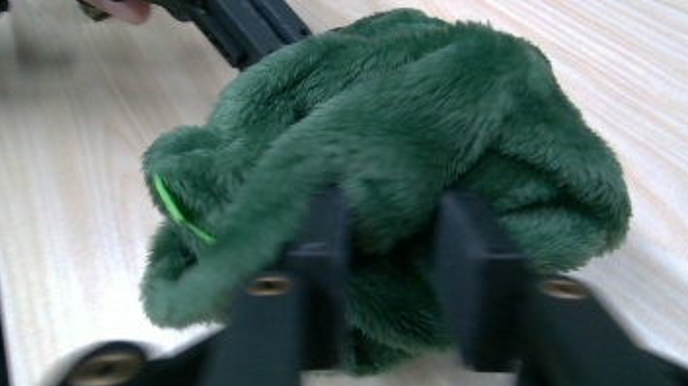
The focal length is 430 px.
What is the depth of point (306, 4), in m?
0.273
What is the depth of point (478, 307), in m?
0.070
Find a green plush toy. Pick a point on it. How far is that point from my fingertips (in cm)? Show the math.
Where the fingertips would meet: at (381, 211), depth ≈ 11.2 cm
Green plush toy: at (410, 106), depth ≈ 9.1 cm
Ahead = object depth − fingertip depth = 9.1 − 11.2 = -2.1 cm
Right of the fingertips ≈ 0.5 cm
Down from the fingertips ≈ -2.4 cm
Distance = √(ahead² + right² + down²) = √((-2.1)² + 0.5² + (-2.4)²) = 3.2 cm
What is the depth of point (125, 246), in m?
0.192
